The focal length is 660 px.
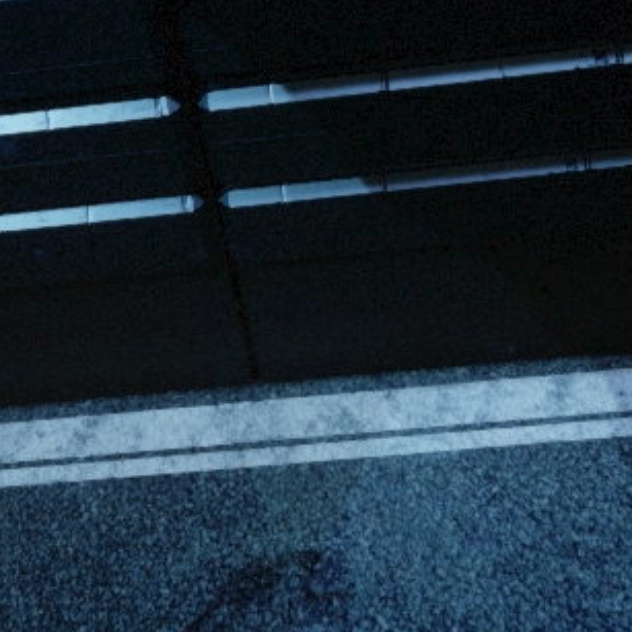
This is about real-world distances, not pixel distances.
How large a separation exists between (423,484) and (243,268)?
2758 millimetres

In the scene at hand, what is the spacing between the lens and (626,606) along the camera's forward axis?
20.5 feet

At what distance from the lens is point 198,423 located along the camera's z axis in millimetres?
7301

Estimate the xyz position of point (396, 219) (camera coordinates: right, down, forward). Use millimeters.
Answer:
(617, -790, 5176)

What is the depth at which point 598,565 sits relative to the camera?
6.42m

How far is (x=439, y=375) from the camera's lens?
24.6 ft

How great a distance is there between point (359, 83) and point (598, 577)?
15.5 ft

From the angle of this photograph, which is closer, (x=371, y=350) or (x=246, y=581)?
(x=246, y=581)

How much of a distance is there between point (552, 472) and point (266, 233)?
3727 millimetres

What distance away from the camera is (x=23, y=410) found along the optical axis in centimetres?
746

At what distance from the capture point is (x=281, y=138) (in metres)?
4.40

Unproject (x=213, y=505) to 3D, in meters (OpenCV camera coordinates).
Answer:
(-1.03, 1.75, 6.81)

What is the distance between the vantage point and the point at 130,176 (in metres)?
4.54

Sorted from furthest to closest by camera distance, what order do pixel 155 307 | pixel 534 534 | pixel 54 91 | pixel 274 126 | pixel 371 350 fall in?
1. pixel 371 350
2. pixel 534 534
3. pixel 155 307
4. pixel 274 126
5. pixel 54 91

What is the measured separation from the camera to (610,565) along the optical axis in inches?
253

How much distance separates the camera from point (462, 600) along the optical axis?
6.31m

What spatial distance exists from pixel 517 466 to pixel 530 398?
2.48 ft

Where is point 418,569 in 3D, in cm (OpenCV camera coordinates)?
(86, 212, 645)

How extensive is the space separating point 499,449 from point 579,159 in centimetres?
320

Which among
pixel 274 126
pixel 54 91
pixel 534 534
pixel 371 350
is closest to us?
pixel 54 91

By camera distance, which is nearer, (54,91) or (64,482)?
(54,91)

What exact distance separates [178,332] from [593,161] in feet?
13.1

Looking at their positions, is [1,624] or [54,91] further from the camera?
[1,624]
